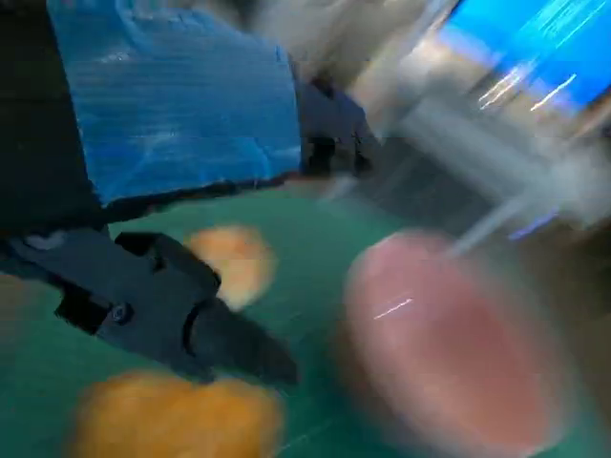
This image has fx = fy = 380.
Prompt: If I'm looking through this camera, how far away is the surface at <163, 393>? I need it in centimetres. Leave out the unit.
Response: 19.7

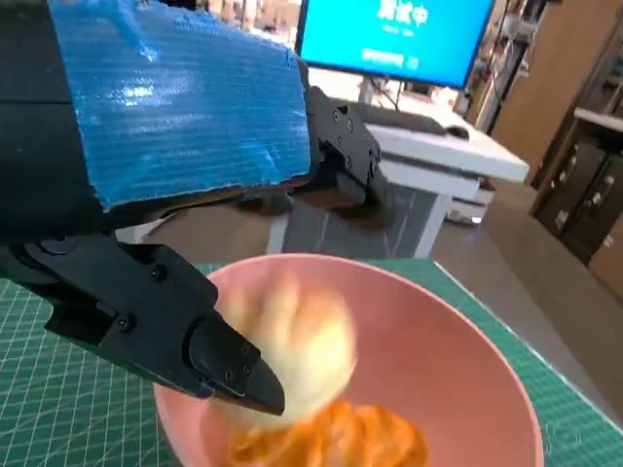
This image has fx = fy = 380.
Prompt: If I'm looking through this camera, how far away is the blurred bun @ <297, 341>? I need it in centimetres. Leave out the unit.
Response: 16.5

